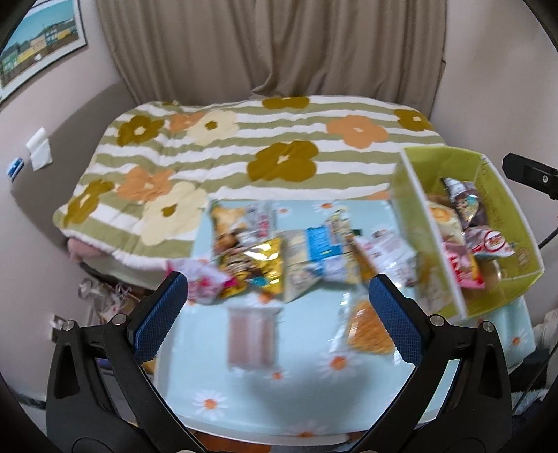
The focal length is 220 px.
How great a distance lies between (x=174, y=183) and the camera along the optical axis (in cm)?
73.1

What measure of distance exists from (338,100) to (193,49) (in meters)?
0.86

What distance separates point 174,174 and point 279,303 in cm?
69.9

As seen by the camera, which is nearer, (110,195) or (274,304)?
(274,304)

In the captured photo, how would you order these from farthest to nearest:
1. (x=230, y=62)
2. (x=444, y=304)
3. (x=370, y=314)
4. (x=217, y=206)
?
(x=230, y=62) → (x=217, y=206) → (x=370, y=314) → (x=444, y=304)

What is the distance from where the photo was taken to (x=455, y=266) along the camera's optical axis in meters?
0.23

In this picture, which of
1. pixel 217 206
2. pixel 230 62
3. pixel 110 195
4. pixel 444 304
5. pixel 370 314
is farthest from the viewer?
pixel 230 62

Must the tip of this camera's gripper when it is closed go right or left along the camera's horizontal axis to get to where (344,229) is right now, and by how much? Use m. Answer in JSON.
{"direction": "right", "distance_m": 0.092}

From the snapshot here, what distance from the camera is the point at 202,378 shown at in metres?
0.23

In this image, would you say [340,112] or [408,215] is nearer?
[408,215]

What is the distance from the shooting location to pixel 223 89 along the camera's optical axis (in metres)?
1.04

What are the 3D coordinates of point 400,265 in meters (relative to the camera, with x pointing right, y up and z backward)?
(0.157, -0.067, -0.243)

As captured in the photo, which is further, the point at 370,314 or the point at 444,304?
the point at 370,314

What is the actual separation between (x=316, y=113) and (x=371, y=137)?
1.012 feet

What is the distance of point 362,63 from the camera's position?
0.90 metres

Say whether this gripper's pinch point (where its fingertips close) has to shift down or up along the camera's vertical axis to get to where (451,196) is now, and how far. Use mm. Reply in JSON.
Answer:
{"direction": "up", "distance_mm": 69}

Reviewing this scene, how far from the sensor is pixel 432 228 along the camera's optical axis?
8.81 inches

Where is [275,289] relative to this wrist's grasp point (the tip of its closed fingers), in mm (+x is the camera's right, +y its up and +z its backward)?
(-6, -66, -144)

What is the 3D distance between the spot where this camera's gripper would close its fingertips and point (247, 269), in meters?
0.17

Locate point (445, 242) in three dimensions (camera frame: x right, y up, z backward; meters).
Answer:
(0.268, -0.046, -0.270)

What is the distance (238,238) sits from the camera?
0.32 metres

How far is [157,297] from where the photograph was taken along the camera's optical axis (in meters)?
0.08

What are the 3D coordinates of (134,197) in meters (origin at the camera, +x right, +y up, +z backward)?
(-0.541, 0.062, -0.662)

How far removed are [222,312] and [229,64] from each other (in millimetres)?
1155

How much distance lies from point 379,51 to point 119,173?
4.677ft

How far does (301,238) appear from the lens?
29.0cm

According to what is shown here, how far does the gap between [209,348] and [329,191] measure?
0.55 metres
